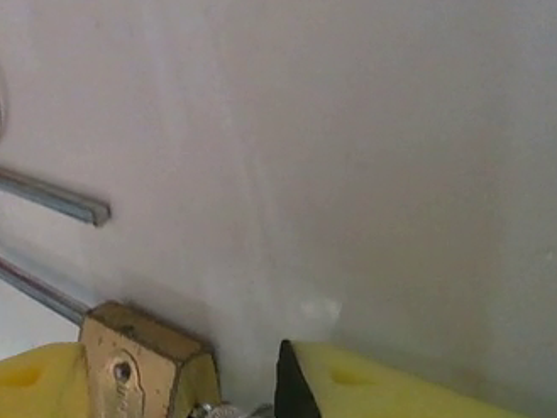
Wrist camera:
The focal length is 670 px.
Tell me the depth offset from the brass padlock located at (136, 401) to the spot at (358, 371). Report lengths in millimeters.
Just about -28mm.
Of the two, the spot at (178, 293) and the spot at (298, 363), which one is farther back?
The spot at (178, 293) is farther.
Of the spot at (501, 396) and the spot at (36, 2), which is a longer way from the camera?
The spot at (36, 2), by depth.
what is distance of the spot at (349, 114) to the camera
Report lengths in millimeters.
It's about 86mm away.
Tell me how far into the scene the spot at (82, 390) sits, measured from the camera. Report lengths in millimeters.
The spot at (82, 390) sits about 93mm away.
